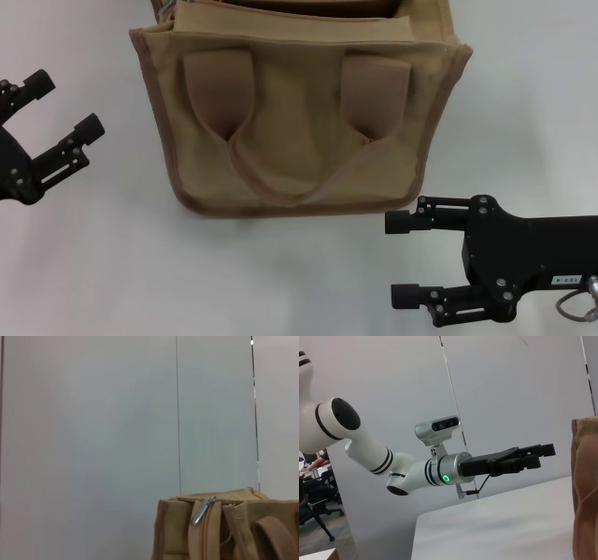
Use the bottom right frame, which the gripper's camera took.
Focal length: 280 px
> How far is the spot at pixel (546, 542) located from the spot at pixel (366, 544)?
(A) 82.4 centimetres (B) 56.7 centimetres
B
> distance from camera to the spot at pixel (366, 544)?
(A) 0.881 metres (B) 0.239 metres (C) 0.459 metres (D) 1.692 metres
A
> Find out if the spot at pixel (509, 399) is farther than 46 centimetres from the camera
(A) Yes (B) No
A
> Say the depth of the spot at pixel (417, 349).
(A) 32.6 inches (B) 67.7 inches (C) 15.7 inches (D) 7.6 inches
A
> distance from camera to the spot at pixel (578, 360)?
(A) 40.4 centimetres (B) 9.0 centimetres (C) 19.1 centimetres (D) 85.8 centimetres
D
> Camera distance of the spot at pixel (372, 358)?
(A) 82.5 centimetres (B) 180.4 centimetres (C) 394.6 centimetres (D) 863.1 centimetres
A
